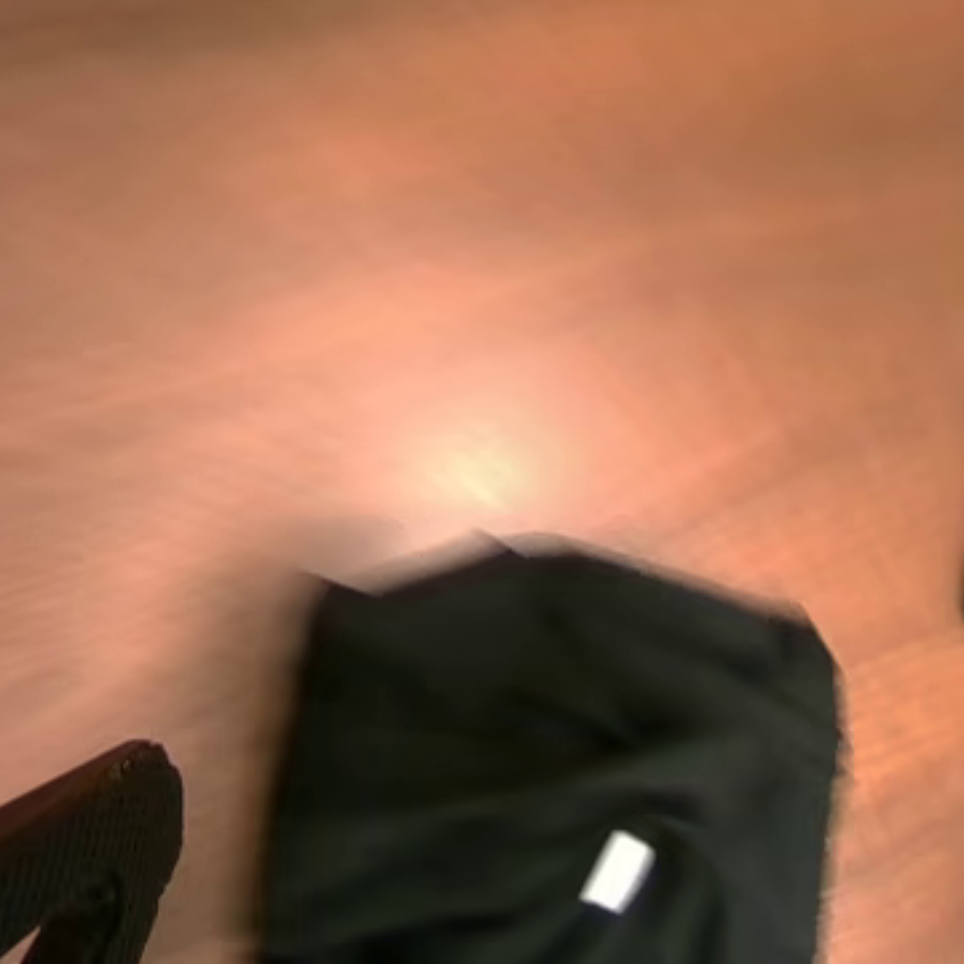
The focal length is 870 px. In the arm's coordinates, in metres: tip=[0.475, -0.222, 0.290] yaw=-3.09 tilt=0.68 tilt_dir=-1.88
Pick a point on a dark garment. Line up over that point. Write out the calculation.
Dark garment: at (552, 700)
Going straight down, the gripper lands at: (416, 681)
Offset right in the image ≈ 0.052 m
Offset up in the image ≈ -0.007 m
Image right, in the arm's axes = (cos(yaw), sin(yaw)) = (cos(-3.09), sin(-3.09)) = (-0.999, -0.052)
Image up, in the arm's axes = (-sin(yaw), cos(yaw)) = (0.052, -0.999)
Move = offset right * image right + offset up * image up = 0.052 * (-0.999, -0.052) + (-0.007) * (0.052, -0.999) = (-0.052, 0.004) m
New position = tip + move = (0.475, -0.222) + (-0.052, 0.004) = (0.423, -0.218) m
Length of the move = sqrt((-0.052)^2 + 0.004^2) = 0.052 m
Lined up before moving (within 0.02 m)? 0.052 >= 0.02, so no
